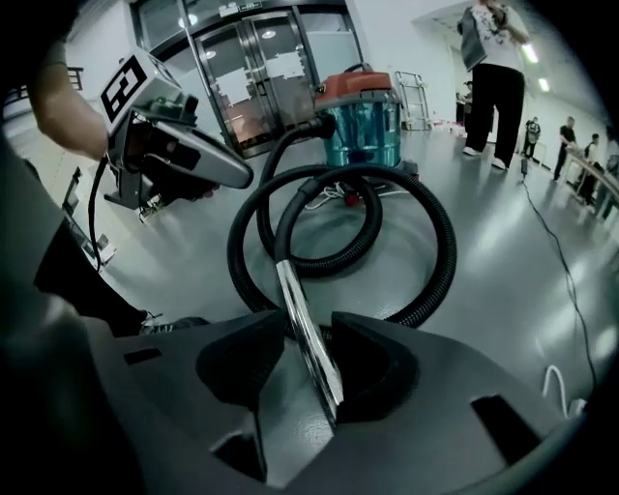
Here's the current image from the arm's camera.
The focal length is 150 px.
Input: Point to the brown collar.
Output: I can't tell, because I don't see any brown collar.
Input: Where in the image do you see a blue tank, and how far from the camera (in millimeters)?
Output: 360,121, 377mm
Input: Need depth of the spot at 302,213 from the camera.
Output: Looking through the camera, the spot at 302,213 is about 558mm away.
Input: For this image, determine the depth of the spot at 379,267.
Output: Relative to the camera, the spot at 379,267 sits at a depth of 320mm.
